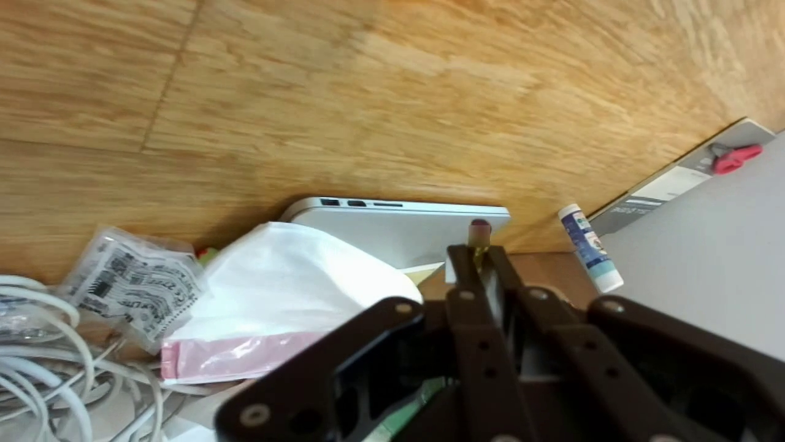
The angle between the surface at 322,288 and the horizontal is 26°.
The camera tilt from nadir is 66°.
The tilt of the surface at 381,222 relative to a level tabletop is 1°.
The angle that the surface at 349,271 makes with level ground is 44°.
